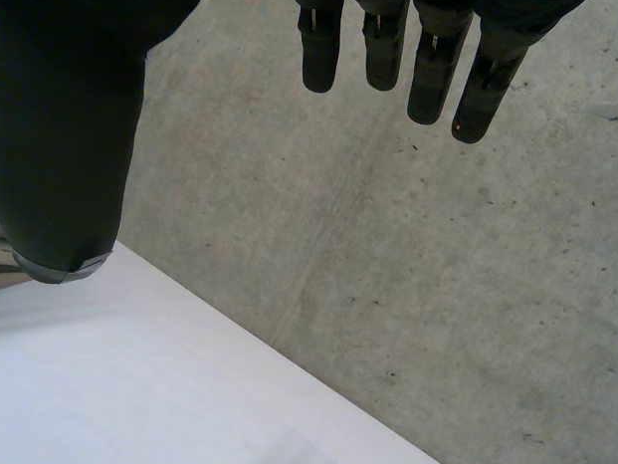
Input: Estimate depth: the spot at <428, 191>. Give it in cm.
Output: Approximately 63.4 centimetres
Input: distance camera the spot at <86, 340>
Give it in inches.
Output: Approximately 18.6 inches
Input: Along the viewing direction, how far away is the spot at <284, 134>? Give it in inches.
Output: Approximately 29.0 inches
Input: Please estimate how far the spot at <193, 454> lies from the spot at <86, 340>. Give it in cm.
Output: Approximately 20.3 centimetres
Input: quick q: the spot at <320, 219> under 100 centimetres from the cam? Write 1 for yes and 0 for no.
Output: 1
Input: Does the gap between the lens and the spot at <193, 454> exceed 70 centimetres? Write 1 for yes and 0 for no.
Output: 0
